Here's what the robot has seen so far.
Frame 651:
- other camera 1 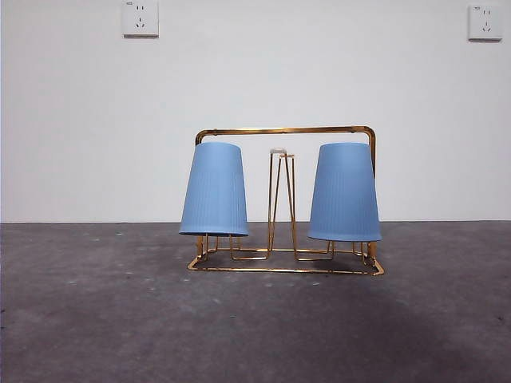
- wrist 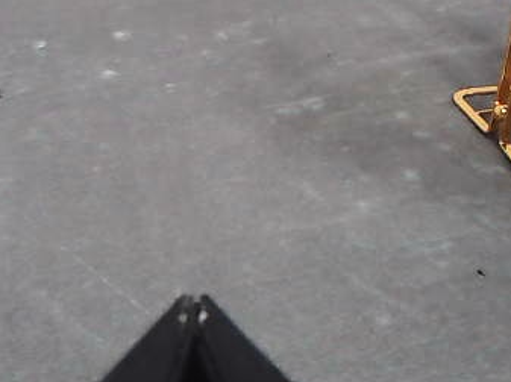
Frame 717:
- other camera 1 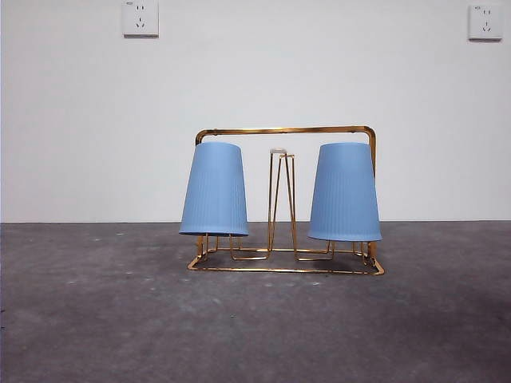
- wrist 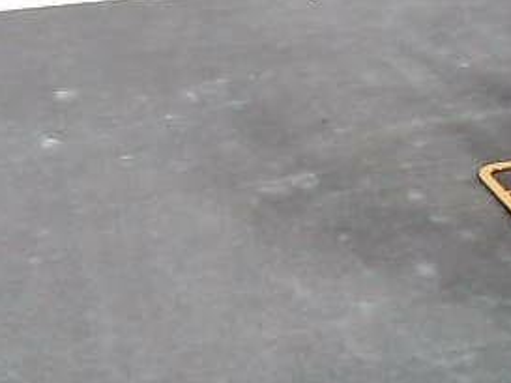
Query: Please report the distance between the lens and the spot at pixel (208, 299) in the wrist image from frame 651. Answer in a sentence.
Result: The z-distance from the camera to the spot at pixel (208, 299) in the wrist image from frame 651 is 28.1 centimeters.
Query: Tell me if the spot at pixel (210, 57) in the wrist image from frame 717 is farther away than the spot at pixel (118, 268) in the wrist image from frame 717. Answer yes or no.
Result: Yes
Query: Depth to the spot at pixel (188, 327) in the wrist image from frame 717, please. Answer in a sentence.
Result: The range from the camera to the spot at pixel (188, 327) in the wrist image from frame 717 is 33.5 centimeters.
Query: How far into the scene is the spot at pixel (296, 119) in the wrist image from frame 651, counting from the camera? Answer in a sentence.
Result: The distance between the lens and the spot at pixel (296, 119) in the wrist image from frame 651 is 42.7 centimeters.
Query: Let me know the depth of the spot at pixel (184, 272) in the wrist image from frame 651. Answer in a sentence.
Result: From the look of it, the spot at pixel (184, 272) in the wrist image from frame 651 is 31.2 centimeters from the camera.
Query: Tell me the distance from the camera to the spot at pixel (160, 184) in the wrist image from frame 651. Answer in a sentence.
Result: The estimated depth of the spot at pixel (160, 184) in the wrist image from frame 651 from the camera is 36.9 centimeters.
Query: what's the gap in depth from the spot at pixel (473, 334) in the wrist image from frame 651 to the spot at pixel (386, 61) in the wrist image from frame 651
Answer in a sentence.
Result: The depth offset of the spot at pixel (386, 61) in the wrist image from frame 651 relative to the spot at pixel (473, 334) in the wrist image from frame 651 is 20.9 centimeters.
